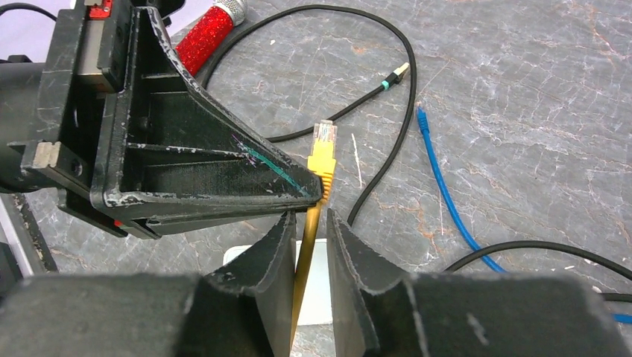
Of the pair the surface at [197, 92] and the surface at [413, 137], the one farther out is the surface at [413, 137].
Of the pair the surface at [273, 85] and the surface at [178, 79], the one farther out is the surface at [273, 85].
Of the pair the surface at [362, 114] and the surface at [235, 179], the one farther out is the surface at [362, 114].
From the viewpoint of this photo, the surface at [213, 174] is 0.139 m away.
